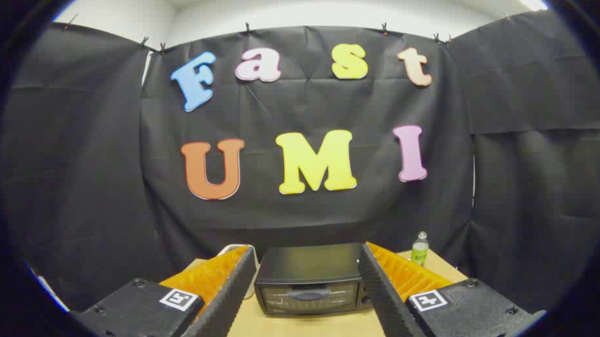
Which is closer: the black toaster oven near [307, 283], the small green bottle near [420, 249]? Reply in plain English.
The black toaster oven sits closer.
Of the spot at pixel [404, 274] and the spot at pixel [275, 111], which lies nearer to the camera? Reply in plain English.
The spot at pixel [404, 274] is closest.
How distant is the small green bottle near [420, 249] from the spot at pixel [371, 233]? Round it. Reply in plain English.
Roughly 13 inches in a straight line.
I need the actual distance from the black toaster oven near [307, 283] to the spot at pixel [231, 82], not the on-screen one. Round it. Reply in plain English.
That's roughly 40 inches.
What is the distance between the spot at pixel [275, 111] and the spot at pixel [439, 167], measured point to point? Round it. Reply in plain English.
Best guess: 36 inches.
